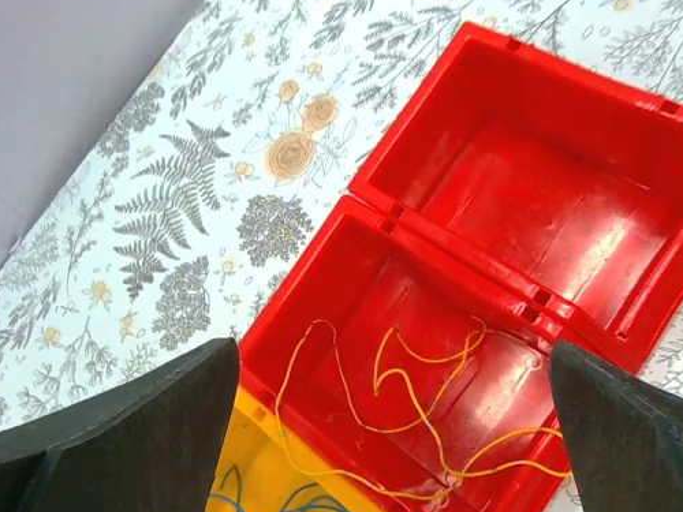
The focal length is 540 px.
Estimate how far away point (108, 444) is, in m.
0.084
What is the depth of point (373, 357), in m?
0.353
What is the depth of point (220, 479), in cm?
34.5
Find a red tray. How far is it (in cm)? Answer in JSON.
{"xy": [588, 191], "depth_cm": 33.8}
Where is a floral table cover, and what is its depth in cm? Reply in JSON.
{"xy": [161, 249], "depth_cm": 42.7}
